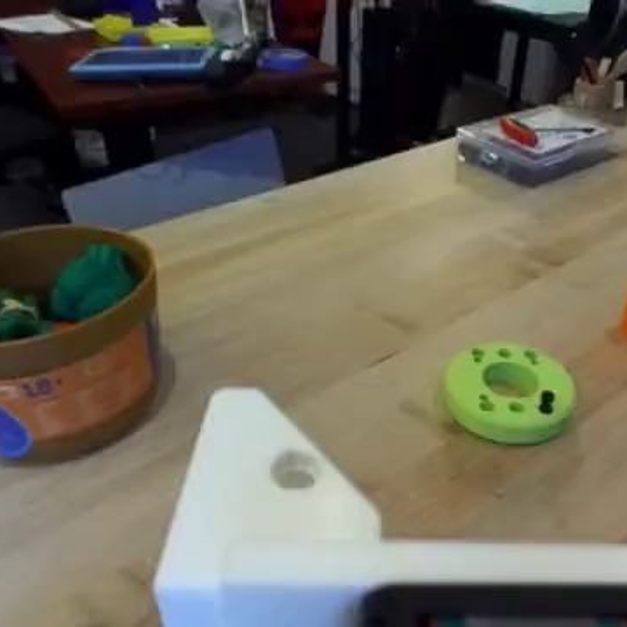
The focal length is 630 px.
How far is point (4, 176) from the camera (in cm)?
226.8
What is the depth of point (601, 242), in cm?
65.2
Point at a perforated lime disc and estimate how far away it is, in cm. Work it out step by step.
Pixel: (507, 384)
Edges: (444, 393), (575, 393)
Size in the image = 575 − 444 = 131 px
True size ≈ 8.8 cm
Distance from the camera = focal length × true size ÷ size in the image = 630 × 8.8 ÷ 131 = 42.3 cm
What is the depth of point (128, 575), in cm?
32.6
